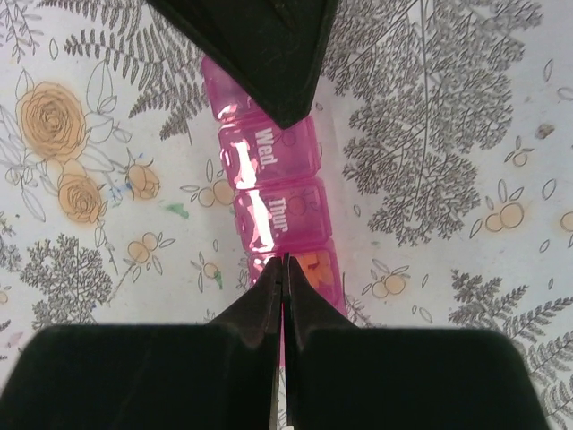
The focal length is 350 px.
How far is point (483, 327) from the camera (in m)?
0.167
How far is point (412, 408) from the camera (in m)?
0.030
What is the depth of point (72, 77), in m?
0.173
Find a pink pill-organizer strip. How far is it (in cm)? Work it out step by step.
Location: (271, 163)
Edges: (236, 194), (315, 177)
Apparent size = √((315 − 236)² + (194 − 177)²) = 81 px
True size ≈ 3.4 cm
Depth = focal length × true size ÷ apparent size = 350 × 3.4 ÷ 81 = 14.7 cm
